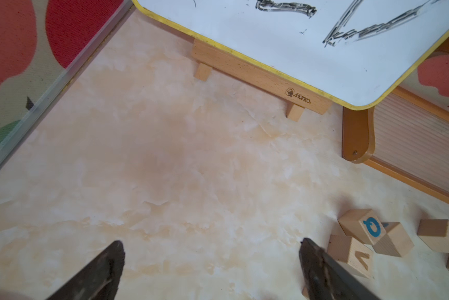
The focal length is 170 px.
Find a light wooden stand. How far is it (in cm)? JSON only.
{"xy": [213, 57], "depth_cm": 21.7}
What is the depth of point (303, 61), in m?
0.221
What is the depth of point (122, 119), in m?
0.220
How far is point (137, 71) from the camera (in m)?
0.248
